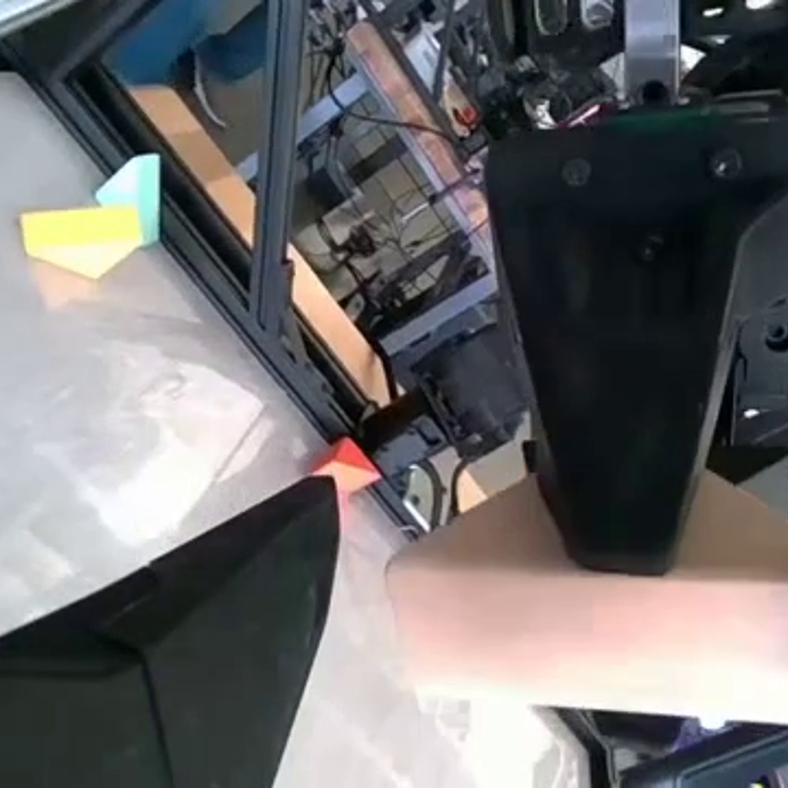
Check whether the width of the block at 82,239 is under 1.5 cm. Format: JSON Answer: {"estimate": false}
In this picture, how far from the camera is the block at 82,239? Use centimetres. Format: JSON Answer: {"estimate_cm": 40.4}
